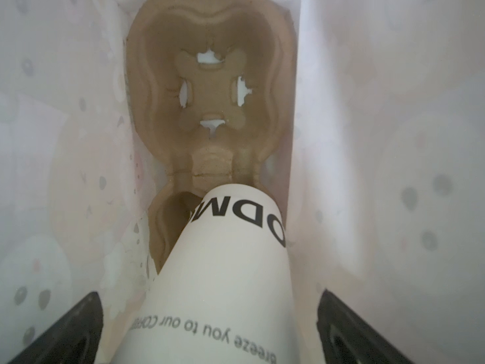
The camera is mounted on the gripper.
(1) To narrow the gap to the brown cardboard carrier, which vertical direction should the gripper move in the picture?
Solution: up
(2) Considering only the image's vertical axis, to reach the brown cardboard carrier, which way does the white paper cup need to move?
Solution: up
